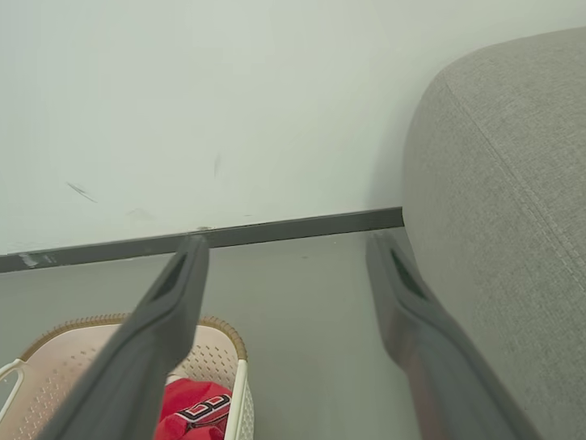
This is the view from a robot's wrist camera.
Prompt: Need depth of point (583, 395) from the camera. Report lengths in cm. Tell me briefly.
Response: Relative to the camera, point (583, 395) sits at a depth of 21.0cm.

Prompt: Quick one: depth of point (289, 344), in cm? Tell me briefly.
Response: From the lens, point (289, 344) is about 58.7cm away.

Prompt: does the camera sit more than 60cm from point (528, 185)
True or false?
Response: False

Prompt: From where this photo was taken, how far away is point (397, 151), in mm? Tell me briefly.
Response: Relative to the camera, point (397, 151) sits at a depth of 616mm.

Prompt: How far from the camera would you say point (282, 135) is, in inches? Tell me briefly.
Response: Point (282, 135) sits 23.5in from the camera.

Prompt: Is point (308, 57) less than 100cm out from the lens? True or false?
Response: True

